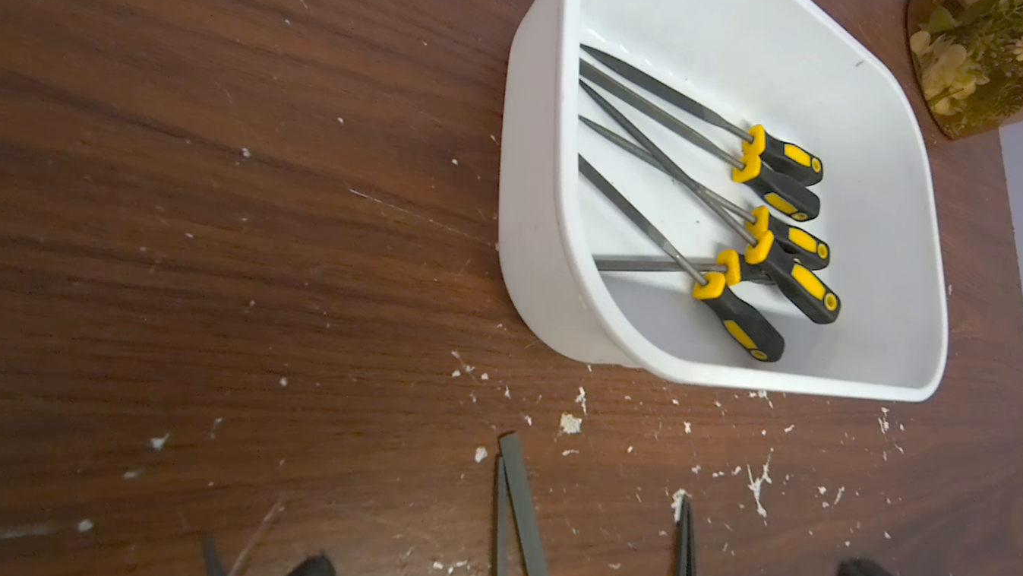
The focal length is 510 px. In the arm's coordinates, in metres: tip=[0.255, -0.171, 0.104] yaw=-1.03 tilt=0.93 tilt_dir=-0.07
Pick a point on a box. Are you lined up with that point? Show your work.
Box: pixel (679, 141)
Spot straight below the gripper: (412, 507)
Offset right in the picture ≈ 0.123 m
Offset up in the picture ≈ 0.154 m
Picture right, in the arm's axes = (cos(yaw), sin(yaw)) = (cos(-1.03), sin(-1.03)) = (0.515, -0.857)
Picture up, in the arm's axes = (-sin(yaw), cos(yaw)) = (0.857, 0.515)
Move = offset right · picture right + offset up · picture up = 0.123 · (0.515, -0.857) + 0.154 · (0.857, 0.515) = (0.195, -0.026) m
New position = tip + move = (0.255, -0.171) + (0.195, -0.026) = (0.450, -0.197) m
Length of the move = √(0.195² + (-0.026)²) = 0.197 m
Lined up (within 0.02 m)? 0.197 ≥ 0.02, so no
